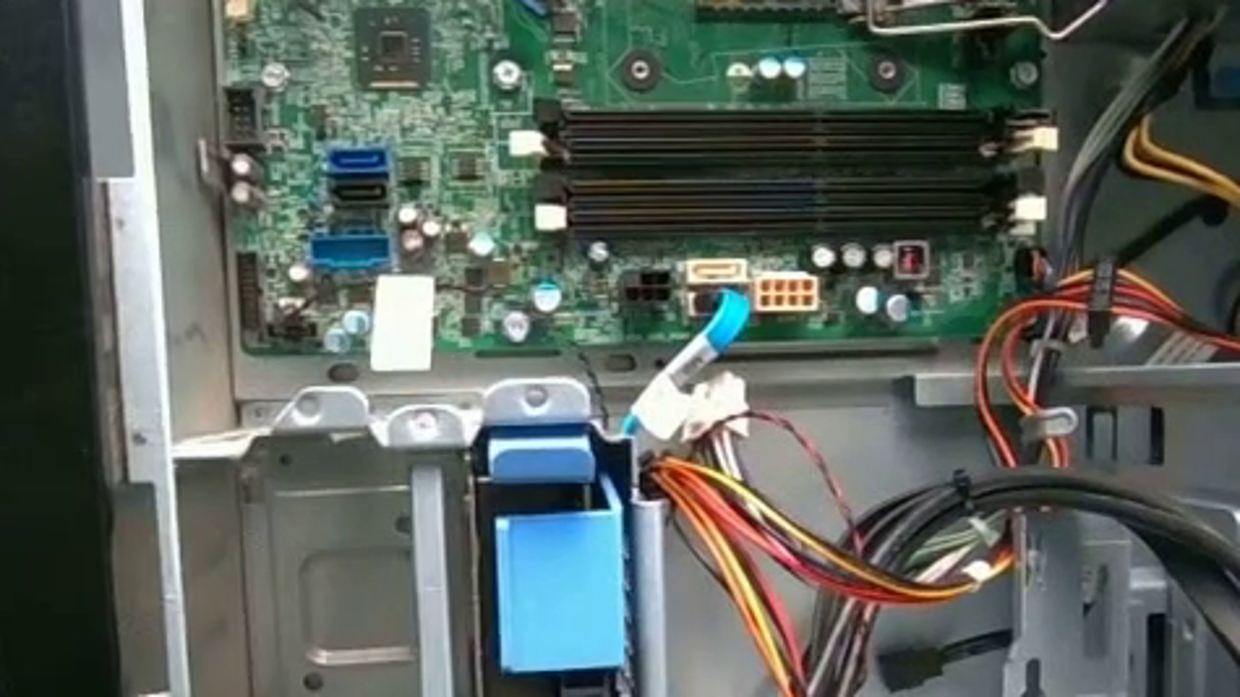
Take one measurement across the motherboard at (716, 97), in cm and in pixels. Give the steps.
Actual size: about 23.9 cm
Opposite edges: (223, 97), (1037, 97)
Apparent size = 1037 - 223 = 814 px
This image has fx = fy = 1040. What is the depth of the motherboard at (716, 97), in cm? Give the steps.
Depth = focal length * actual size / apparent size = 1040 * 23.9 / 814 = 30.5 cm
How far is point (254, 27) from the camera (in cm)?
28.9
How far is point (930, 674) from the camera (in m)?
0.337
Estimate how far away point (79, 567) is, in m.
0.146
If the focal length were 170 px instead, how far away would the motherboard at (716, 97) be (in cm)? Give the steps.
Depth = focal length * actual size / apparent size = 170 * 23.9 / 814 = 5.0 cm
